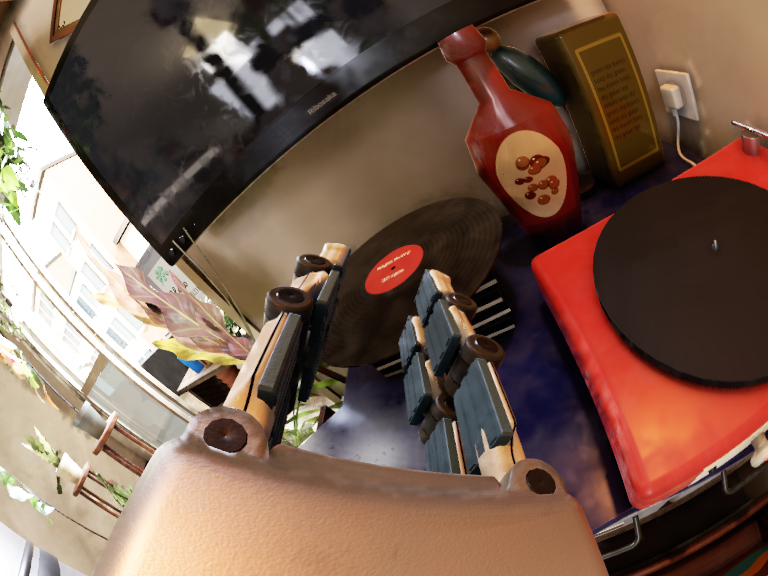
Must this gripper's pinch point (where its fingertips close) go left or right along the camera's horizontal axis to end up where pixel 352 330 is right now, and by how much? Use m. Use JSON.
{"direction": "left", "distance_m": 0.032}

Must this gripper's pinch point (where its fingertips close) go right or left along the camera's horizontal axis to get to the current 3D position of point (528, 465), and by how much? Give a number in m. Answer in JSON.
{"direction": "right", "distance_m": 0.035}

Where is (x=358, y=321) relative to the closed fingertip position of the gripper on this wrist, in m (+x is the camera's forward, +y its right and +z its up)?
(0.218, -0.026, -0.025)

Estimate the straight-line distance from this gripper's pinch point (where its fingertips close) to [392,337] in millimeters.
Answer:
161

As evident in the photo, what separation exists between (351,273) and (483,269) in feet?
0.772

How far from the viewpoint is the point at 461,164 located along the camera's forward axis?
53.1 cm

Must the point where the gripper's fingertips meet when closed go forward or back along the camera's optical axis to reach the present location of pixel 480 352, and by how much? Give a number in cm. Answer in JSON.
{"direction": "back", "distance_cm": 5.2}

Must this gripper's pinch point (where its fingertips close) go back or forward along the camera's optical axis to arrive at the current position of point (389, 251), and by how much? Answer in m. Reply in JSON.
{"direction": "forward", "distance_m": 0.305}

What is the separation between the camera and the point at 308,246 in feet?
2.115

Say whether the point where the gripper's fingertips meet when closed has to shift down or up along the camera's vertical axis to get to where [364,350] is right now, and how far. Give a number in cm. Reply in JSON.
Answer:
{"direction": "down", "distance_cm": 5.0}

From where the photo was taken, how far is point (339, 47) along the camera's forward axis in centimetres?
31.2

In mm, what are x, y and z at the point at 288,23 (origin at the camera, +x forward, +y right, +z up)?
(289, -121, 335)

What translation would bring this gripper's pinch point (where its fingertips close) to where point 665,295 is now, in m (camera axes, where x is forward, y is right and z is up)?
(0.031, 0.225, 0.008)

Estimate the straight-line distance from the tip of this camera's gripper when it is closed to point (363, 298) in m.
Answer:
0.251

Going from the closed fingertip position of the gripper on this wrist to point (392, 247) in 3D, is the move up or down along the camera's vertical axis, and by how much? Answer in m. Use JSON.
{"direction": "up", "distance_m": 0.073}

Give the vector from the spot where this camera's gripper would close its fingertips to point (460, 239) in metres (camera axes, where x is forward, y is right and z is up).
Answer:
(0.210, 0.093, 0.071)

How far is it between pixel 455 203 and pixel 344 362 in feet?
0.890

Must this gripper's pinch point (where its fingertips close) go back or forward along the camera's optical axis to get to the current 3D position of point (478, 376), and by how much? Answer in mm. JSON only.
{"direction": "back", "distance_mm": 60}

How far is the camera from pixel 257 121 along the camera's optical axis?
369mm
